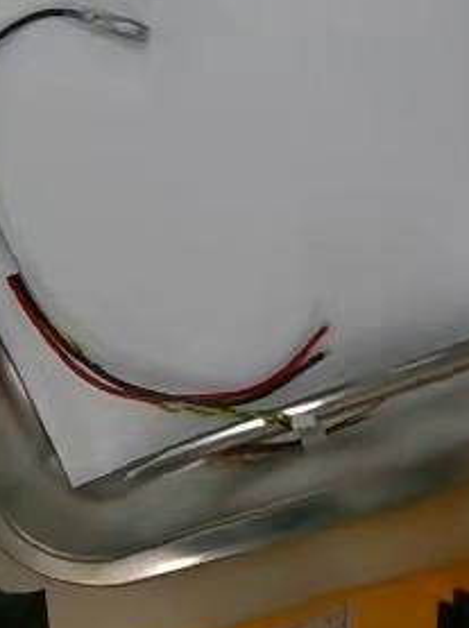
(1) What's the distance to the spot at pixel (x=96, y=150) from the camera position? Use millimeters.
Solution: 246 millimeters
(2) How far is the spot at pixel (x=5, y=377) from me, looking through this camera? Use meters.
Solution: 0.276 meters
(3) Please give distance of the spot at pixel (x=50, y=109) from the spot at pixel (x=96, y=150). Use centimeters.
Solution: 1.7 centimeters
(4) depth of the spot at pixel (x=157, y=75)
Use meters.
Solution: 0.234 meters
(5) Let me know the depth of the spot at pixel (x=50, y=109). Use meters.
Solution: 0.245 meters
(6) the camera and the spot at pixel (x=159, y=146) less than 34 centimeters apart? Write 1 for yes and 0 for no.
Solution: 1
